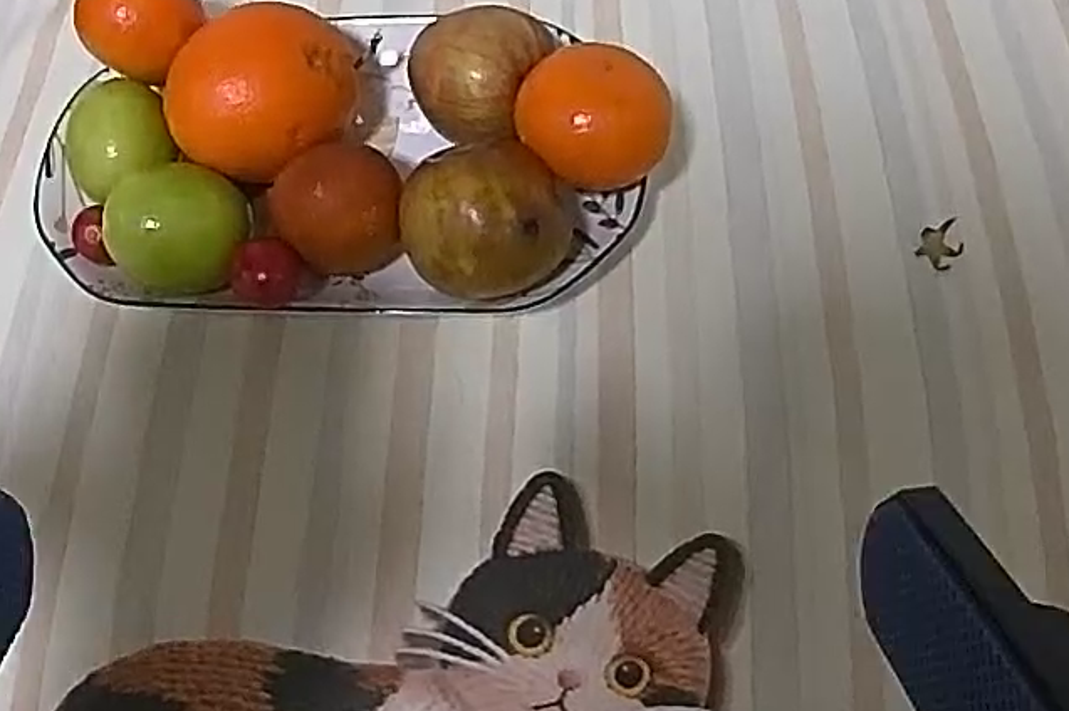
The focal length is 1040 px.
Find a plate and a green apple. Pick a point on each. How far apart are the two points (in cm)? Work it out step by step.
Plate: pixel (594, 223), depth ≈ 43.3 cm
Green apple: pixel (175, 223), depth ≈ 40.5 cm
Offset across the image ≈ 17.0 cm
Depth offset = 43.3 - 40.5 = 2.8 cm
Distance = sqrt(offset across the image^2 + depth offset^2) = sqrt(17.0^2 + 2.8^2) = 17.2 cm
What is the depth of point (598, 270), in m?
0.440
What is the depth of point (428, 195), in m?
0.392
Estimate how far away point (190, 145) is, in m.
0.427
